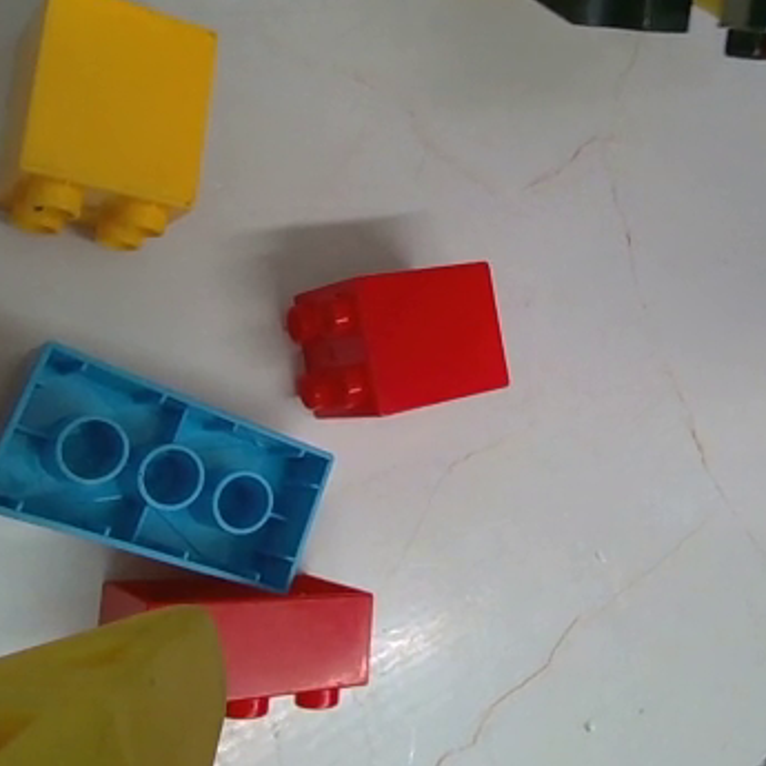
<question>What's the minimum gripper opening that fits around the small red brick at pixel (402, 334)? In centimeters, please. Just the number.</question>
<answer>3.2</answer>
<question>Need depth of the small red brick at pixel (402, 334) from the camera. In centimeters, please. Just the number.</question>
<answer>19.9</answer>
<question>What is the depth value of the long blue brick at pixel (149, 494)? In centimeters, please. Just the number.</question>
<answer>17.3</answer>
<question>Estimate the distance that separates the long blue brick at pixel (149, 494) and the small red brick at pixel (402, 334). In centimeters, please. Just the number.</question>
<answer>6.3</answer>
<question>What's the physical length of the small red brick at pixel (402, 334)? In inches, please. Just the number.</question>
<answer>2.0</answer>
